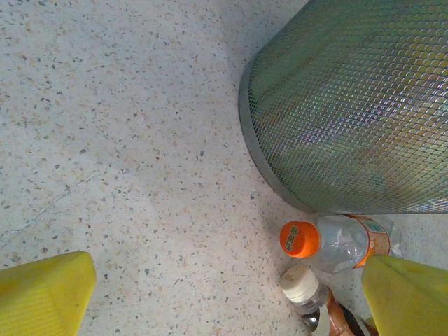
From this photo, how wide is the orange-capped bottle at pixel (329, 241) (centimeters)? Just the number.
4.9
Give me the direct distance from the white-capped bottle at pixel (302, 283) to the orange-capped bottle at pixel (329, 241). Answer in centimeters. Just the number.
4.7
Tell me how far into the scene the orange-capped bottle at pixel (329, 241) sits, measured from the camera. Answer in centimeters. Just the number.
24.3
